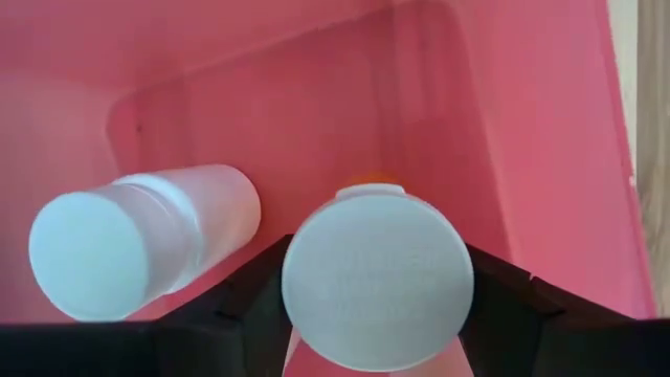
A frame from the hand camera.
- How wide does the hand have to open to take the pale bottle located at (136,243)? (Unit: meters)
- The pale bottle located at (136,243): about 0.036 m.
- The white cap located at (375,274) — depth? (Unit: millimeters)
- Somewhere near 77 mm.
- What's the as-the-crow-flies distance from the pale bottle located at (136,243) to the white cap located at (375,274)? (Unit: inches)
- Close to 2.3 in.
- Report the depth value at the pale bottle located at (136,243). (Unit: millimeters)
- Depth: 84 mm.
